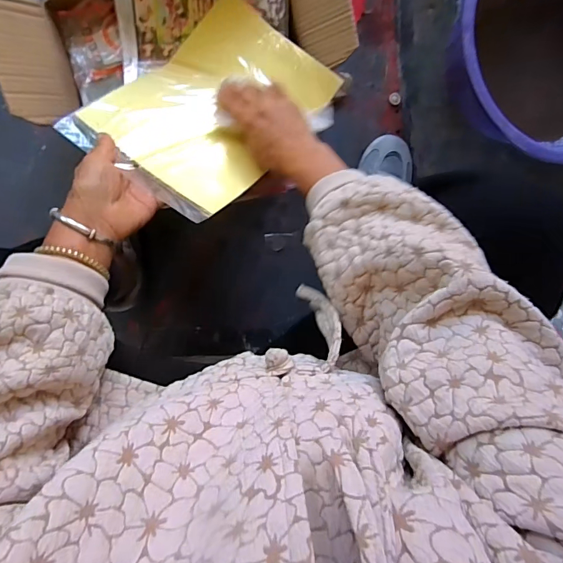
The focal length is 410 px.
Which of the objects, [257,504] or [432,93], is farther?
[432,93]

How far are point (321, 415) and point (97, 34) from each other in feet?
1.686

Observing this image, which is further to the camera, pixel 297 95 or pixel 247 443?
pixel 297 95

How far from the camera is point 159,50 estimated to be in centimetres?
47.2

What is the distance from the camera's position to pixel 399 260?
0.277 metres

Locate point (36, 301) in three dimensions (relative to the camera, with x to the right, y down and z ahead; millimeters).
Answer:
(-160, 10, 276)

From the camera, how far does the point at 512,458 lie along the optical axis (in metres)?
0.190

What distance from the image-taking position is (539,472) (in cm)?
18.2

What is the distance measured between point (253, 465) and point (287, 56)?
1.494ft

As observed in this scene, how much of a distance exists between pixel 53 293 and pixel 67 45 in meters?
0.363

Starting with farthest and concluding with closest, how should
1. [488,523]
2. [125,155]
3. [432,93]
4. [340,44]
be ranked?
[432,93] > [340,44] > [125,155] > [488,523]

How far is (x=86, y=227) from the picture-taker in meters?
0.345

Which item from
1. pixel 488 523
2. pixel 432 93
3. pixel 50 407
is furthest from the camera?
pixel 432 93

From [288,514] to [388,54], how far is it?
2.411 feet

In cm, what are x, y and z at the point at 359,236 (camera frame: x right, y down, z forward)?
(6.0, -3.7, 31.0)

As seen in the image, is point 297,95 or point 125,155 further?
point 297,95

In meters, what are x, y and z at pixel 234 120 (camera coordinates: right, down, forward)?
(-0.052, -0.183, 0.439)

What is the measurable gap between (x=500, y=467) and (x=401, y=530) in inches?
2.55

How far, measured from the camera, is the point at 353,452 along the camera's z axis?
17.9 cm

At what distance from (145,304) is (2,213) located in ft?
0.865

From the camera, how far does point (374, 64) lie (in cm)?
67.0

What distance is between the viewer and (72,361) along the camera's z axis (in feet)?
0.919

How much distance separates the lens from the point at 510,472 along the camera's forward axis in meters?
0.188
